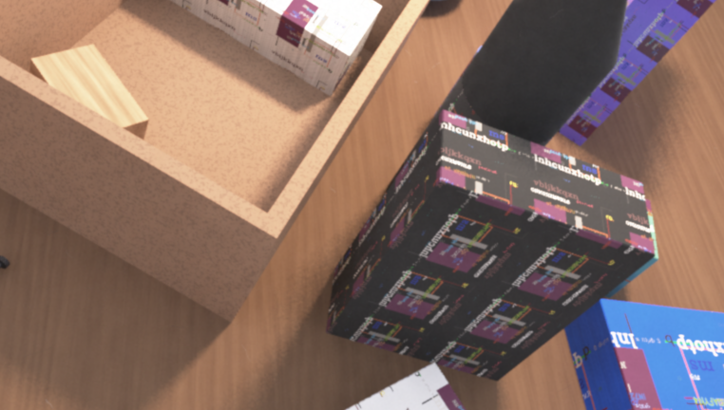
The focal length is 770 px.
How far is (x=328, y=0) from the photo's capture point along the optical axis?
2.350 feet

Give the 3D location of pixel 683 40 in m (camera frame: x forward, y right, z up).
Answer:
(1.116, 0.467, 0.239)

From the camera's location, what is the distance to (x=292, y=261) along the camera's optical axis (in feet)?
2.092

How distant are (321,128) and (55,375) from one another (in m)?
0.333

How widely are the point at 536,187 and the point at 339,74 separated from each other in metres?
0.297

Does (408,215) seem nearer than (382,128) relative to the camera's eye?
Yes

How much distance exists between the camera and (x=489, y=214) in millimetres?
477

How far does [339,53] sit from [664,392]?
0.404m

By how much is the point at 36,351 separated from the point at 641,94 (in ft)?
2.570

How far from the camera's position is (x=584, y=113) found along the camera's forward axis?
0.846 m

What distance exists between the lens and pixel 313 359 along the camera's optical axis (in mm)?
593

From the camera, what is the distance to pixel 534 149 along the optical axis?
50.9cm

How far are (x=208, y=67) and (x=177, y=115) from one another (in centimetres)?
7.1

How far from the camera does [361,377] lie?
599 mm

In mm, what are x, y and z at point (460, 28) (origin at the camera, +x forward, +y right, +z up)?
(921, 118, 211)

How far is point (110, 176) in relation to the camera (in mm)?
517

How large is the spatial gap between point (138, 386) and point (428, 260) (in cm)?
21.8

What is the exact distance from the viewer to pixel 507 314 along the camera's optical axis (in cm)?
56.4

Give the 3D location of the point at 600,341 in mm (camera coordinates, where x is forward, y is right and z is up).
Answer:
(657, 204, -116)
